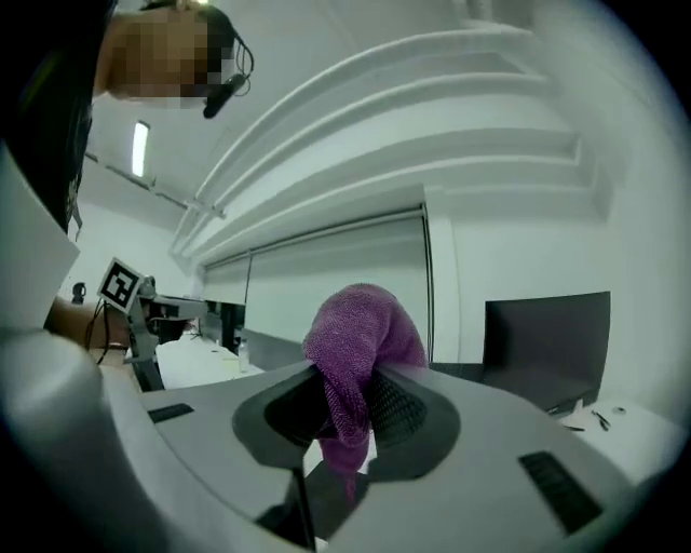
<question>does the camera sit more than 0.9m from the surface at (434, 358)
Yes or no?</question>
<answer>no</answer>
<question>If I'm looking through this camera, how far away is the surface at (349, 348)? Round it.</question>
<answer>9cm</answer>
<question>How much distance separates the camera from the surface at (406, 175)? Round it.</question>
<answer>77cm</answer>
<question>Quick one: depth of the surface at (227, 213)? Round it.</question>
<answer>137cm</answer>
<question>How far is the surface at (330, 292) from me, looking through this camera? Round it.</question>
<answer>109cm</answer>
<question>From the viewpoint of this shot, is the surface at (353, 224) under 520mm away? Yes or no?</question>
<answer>no</answer>
